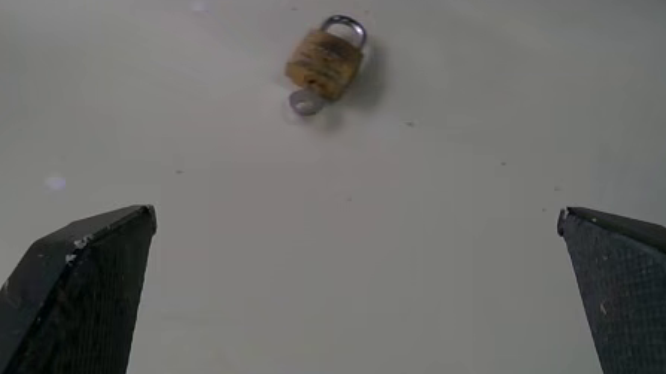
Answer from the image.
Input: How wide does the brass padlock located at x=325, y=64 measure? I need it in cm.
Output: 2.5
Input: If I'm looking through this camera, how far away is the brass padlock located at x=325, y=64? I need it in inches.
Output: 8.7
